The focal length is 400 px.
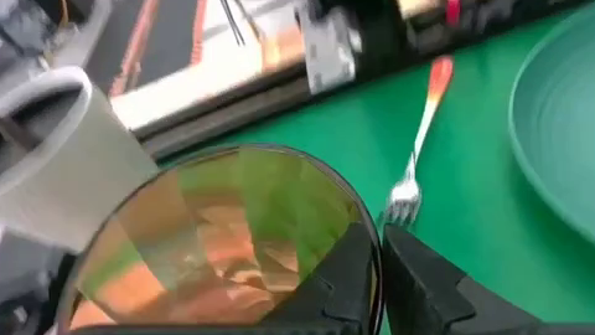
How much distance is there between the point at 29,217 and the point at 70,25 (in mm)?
4537

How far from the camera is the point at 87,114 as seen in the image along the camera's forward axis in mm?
327

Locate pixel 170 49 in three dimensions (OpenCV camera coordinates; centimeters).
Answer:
(-89.3, -84.1, 296.1)

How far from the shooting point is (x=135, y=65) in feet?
9.980

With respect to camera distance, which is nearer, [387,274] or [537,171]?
[387,274]

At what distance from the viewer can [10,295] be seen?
39.7 cm

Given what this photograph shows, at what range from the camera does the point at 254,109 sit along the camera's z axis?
44.0cm

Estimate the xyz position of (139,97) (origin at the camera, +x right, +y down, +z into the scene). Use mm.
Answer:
(-220, -98, 589)

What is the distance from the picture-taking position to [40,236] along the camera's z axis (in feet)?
1.137

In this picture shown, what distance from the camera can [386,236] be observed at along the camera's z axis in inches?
3.69

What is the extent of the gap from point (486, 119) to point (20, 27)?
509.8 cm

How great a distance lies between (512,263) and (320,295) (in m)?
0.230

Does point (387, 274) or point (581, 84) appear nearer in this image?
point (387, 274)

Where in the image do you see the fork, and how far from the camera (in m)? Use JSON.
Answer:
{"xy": [412, 166], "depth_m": 0.318}

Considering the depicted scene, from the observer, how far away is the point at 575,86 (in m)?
0.301

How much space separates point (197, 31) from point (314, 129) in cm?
281.0

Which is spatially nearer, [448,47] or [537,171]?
[537,171]

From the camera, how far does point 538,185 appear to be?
241mm
